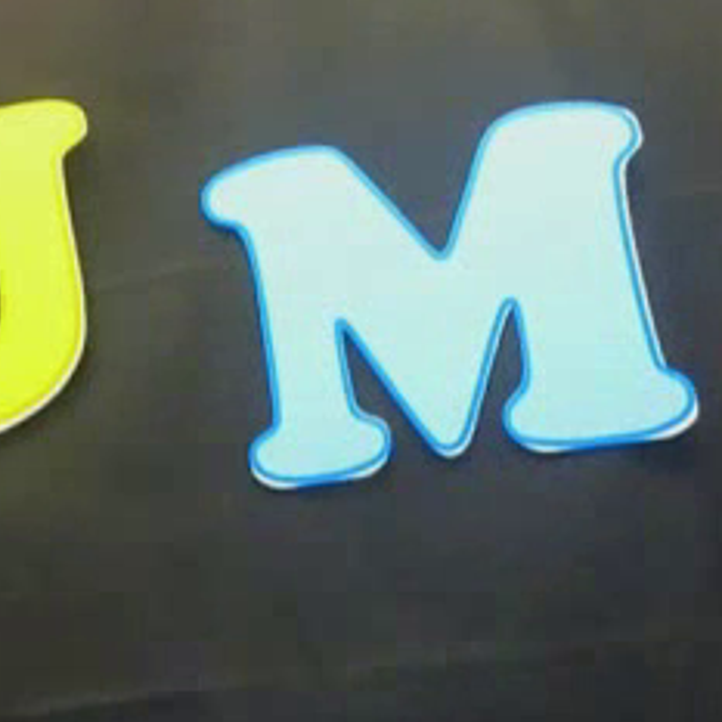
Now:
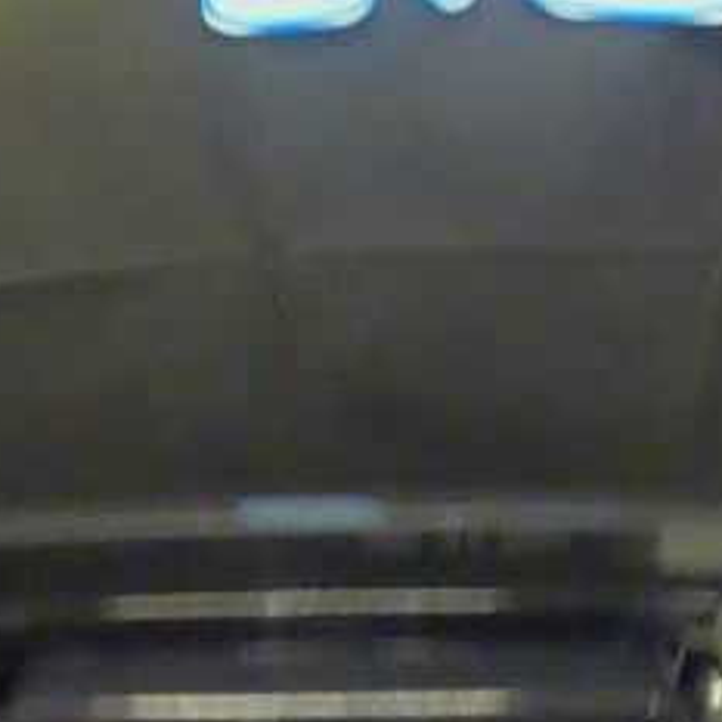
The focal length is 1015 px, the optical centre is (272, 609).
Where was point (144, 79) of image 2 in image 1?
[209, 524]
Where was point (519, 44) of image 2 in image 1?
[508, 478]
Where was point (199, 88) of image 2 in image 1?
[255, 533]
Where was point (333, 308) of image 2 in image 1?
[380, 709]
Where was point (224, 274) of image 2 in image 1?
[292, 687]
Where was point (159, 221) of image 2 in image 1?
[236, 648]
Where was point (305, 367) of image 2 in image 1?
out of view
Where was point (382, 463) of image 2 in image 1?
out of view
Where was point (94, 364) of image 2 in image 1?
out of view
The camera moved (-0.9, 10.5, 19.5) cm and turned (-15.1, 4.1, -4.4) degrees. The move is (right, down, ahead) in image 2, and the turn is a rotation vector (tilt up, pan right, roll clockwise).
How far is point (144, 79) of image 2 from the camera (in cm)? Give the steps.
Same point in image 1: (209, 524)
Lens distortion: too large to triangulate
Depth by eye ≈ 57.0 cm
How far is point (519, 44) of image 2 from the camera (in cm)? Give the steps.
Same point in image 1: (508, 478)
Lens distortion: too large to triangulate
Depth by eye ≈ 53.0 cm
